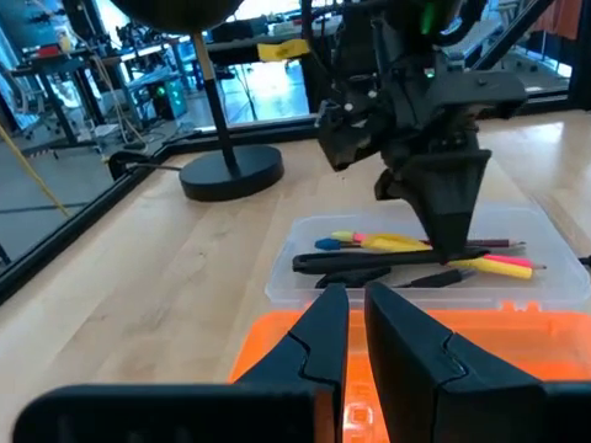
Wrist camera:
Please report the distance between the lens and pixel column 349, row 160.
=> 0.300 meters
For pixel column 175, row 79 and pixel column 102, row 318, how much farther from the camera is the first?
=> 4.073 meters
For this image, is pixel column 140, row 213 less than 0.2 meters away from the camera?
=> no
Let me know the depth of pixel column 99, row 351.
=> 0.322 meters
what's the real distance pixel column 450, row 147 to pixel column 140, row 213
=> 0.428 meters
